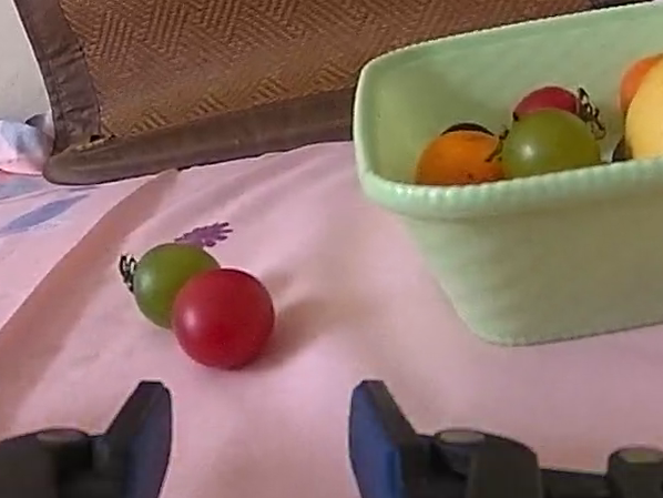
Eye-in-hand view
Drag the red tomato at (221, 322) horizontally toward the nearest side edge of the frame. Which of its sides is at the back, left or right?
Right.
If the left half of the photo were blacked out, could you still see the green tomato at (160, 271)?
No.
If something struck the red tomato at (221, 322) on its right as seen in the photo, would the red tomato at (221, 322) move toward the middle or the edge of the frame?
The edge.
